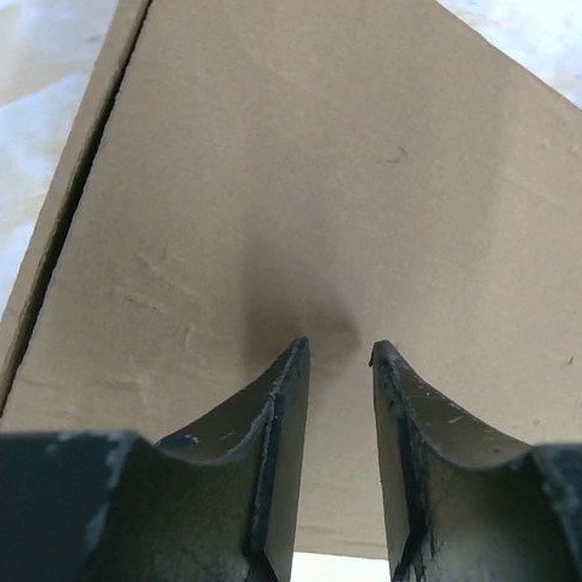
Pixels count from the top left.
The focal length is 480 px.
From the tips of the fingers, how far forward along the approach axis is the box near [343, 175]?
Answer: 4.6 cm
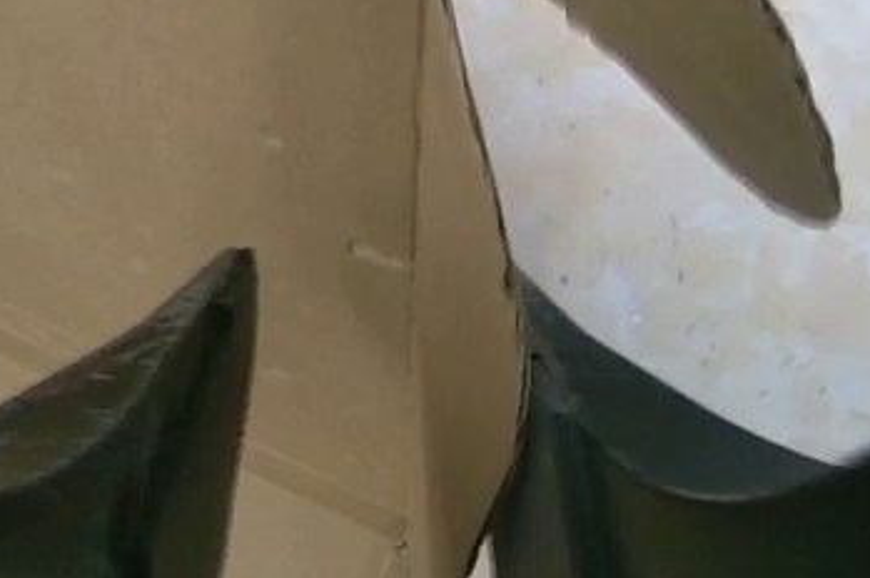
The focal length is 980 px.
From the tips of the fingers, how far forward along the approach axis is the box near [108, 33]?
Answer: 4.1 cm
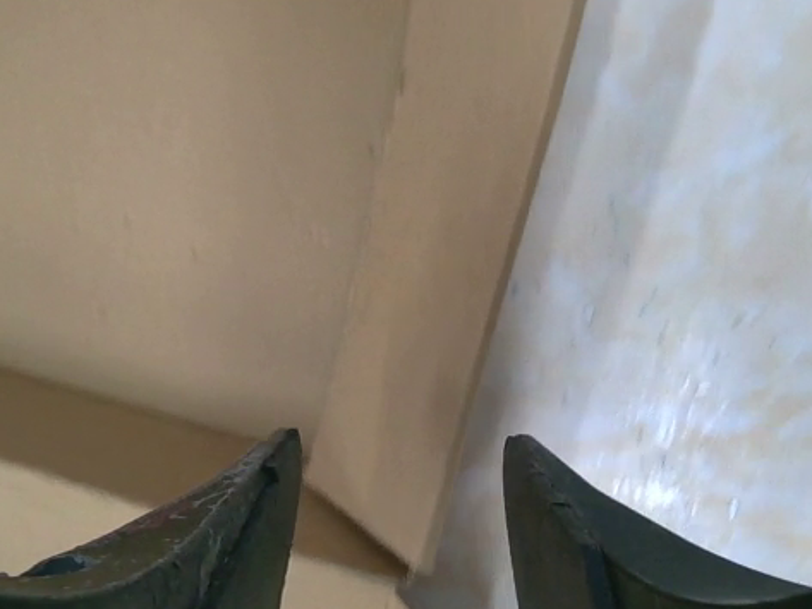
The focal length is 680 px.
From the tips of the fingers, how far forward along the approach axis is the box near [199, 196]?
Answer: 12.6 cm
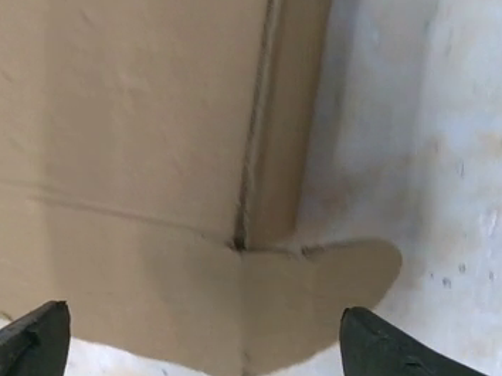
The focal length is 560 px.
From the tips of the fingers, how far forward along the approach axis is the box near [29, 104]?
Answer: 7.2 cm
